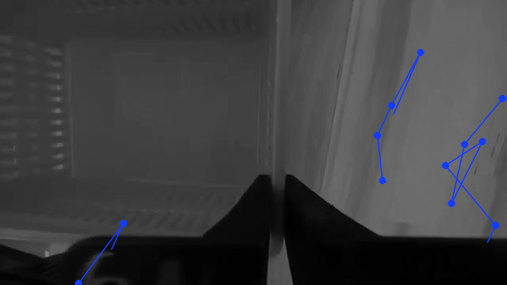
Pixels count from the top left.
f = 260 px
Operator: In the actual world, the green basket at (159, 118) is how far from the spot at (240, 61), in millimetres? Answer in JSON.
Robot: {"estimate_mm": 84}
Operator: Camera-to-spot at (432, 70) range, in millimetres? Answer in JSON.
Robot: {"estimate_mm": 260}
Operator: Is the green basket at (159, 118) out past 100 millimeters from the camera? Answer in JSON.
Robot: {"estimate": true}
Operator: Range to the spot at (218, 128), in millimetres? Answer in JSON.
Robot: {"estimate_mm": 211}
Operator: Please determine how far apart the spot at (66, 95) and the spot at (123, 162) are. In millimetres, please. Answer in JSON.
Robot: {"estimate_mm": 75}
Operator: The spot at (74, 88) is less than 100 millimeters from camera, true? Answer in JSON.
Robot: {"estimate": false}
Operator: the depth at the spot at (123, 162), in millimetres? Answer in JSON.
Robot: {"estimate_mm": 225}
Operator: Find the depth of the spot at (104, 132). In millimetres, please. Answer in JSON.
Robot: {"estimate_mm": 224}
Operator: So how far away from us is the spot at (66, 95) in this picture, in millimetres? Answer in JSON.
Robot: {"estimate_mm": 220}
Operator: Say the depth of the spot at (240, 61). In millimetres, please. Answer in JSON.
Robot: {"estimate_mm": 202}
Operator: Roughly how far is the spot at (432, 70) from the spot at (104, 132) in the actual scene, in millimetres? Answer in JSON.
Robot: {"estimate_mm": 323}
